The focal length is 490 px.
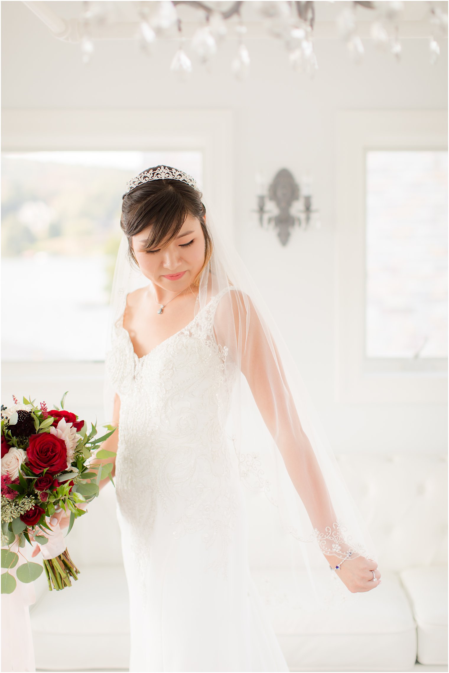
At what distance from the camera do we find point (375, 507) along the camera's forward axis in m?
2.63

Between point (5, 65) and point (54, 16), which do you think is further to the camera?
point (5, 65)

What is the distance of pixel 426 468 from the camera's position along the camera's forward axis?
2.67 meters

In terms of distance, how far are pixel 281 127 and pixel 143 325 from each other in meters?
1.76

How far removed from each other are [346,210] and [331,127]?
0.47 meters

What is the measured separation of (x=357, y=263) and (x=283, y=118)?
914mm

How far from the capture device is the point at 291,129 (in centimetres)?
278

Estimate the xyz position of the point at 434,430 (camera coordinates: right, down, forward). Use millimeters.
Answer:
(1251, 561, 2943)

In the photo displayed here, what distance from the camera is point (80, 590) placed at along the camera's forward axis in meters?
2.34

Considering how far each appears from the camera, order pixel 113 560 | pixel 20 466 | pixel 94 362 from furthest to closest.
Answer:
1. pixel 94 362
2. pixel 113 560
3. pixel 20 466

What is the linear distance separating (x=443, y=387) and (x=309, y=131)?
167cm

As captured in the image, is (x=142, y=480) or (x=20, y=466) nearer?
(x=20, y=466)

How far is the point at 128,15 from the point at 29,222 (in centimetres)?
207

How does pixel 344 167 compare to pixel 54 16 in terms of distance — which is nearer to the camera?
pixel 54 16

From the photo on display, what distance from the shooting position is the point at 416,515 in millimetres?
2598

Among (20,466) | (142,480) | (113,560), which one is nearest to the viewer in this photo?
(20,466)

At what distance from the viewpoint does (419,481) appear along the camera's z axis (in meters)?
2.65

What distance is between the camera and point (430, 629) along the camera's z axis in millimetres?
2100

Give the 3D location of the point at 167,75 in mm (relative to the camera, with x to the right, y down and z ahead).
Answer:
(-319, -1462, 2768)

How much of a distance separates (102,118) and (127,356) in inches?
72.5

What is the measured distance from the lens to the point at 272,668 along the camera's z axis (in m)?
1.46

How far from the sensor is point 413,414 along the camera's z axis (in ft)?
9.64

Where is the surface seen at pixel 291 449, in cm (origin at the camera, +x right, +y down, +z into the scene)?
(19, 31, 138)
